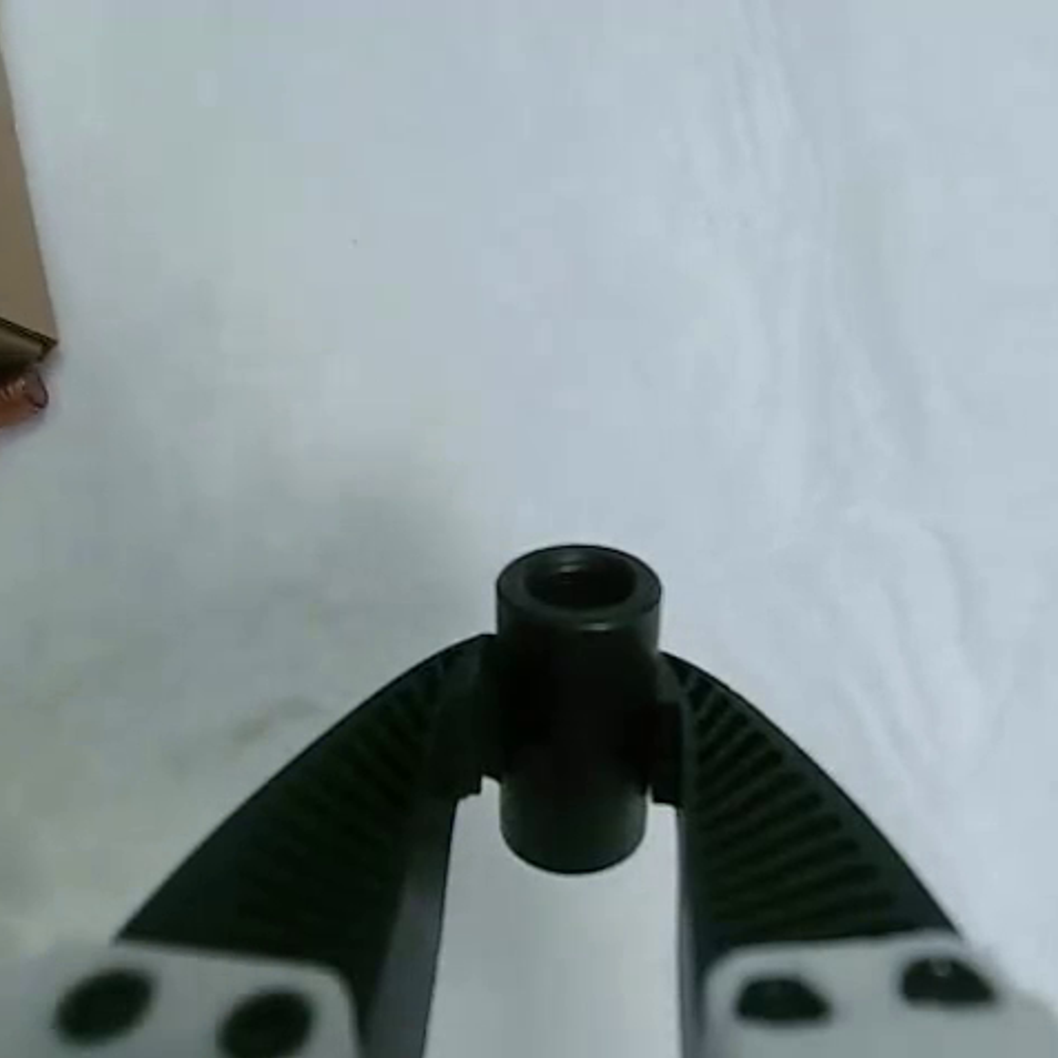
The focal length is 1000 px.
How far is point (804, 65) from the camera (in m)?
0.189
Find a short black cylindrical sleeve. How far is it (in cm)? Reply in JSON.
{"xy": [577, 644], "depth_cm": 11.9}
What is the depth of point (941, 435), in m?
0.182
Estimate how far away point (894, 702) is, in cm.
18.0
